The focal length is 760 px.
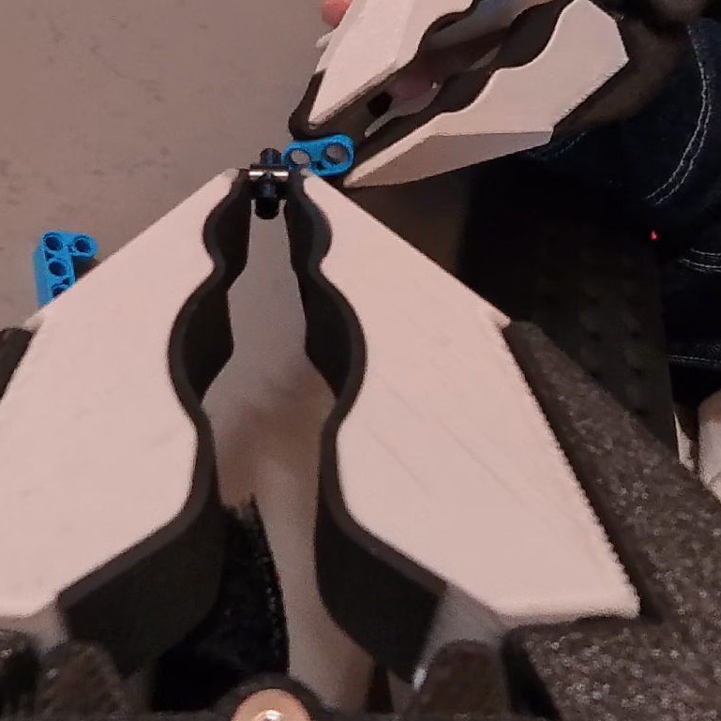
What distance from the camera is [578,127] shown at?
199 mm

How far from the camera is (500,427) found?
8.5 cm

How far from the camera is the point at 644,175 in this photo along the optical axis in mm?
351

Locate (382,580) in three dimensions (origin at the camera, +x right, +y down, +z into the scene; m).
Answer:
(0.002, 0.019, 0.075)

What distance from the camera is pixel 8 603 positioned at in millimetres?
65

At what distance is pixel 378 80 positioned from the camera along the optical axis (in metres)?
0.157

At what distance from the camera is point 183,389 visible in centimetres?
8.6

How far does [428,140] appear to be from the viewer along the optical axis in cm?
16.6

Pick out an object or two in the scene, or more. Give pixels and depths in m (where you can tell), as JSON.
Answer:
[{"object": "small black pin", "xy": [269, 184], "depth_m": 0.137}, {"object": "small blue beam", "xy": [318, 153]}]

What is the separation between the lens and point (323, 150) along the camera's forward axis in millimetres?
156

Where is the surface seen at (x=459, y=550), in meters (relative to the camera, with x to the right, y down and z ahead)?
(0.008, 0.016, 0.073)
